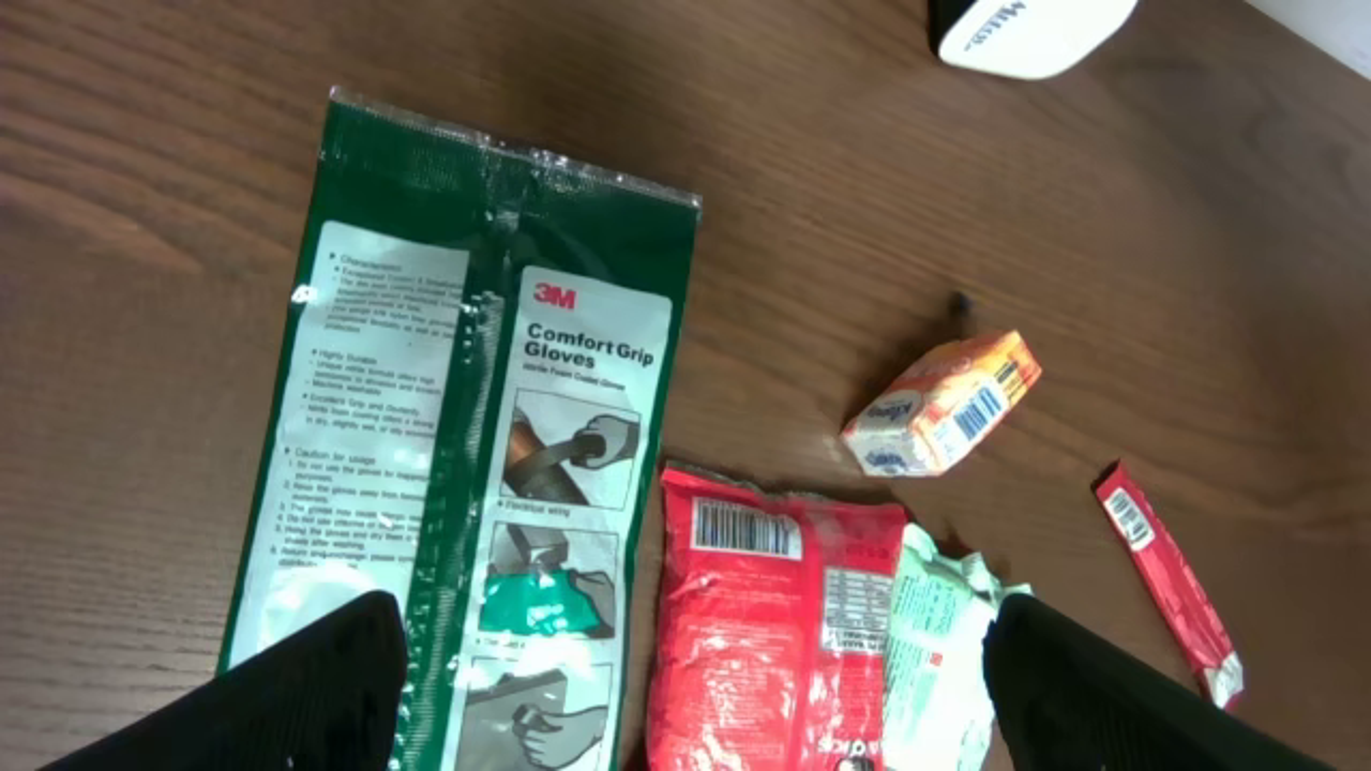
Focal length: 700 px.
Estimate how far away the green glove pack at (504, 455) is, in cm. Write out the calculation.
Physical size ~ 13.4 cm
Endpoints: (272, 411), (649, 483)
Apparent size = sqrt((649 - 272)**2 + (483 - 411)**2) = 384 px
Depth = focal length * physical size / apparent size = 700 * 13.4 / 384 = 24.4 cm
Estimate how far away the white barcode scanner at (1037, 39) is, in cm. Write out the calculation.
Physical size ~ 8.6 cm
Endpoints: (932, 39), (1104, 39)
Apparent size = 1104 - 932 = 172 px
Depth = focal length * physical size / apparent size = 700 * 8.6 / 172 = 35.0 cm
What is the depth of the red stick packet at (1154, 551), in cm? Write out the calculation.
Physical size ~ 14.3 cm
Endpoints: (1111, 472), (1233, 696)
Apparent size = sqrt((1233 - 1111)**2 + (696 - 472)**2) = 255 px
Depth = focal length * physical size / apparent size = 700 * 14.3 / 255 = 39.3 cm
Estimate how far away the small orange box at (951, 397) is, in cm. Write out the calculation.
Physical size ~ 8.6 cm
Endpoints: (869, 474), (1018, 336)
Apparent size = sqrt((1018 - 869)**2 + (474 - 336)**2) = 203 px
Depth = focal length * physical size / apparent size = 700 * 8.6 / 203 = 29.7 cm
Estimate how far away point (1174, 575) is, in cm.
38.0
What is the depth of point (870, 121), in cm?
34.1
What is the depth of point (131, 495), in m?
0.221
